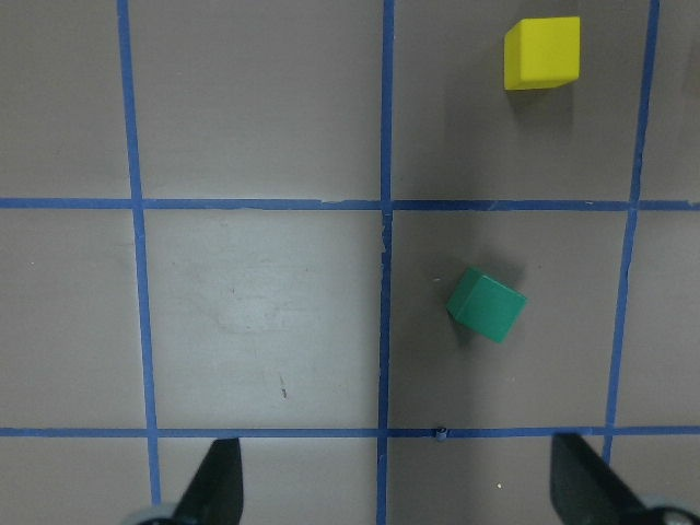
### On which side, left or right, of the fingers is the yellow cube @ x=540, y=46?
Right.

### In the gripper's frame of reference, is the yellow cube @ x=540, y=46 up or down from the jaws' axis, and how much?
Up 207 mm.

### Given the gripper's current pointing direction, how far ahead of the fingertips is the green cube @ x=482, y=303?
295 mm.

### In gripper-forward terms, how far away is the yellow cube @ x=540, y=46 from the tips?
285 mm.

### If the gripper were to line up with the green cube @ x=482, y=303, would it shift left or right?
Right.

